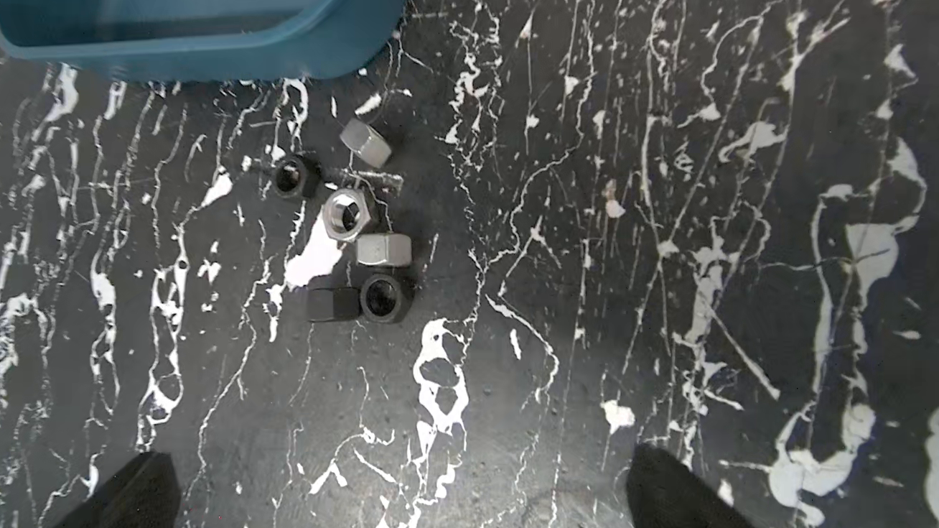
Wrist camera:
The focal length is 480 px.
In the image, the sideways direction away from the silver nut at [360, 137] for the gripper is right.
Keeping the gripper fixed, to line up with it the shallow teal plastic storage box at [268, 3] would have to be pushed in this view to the right.
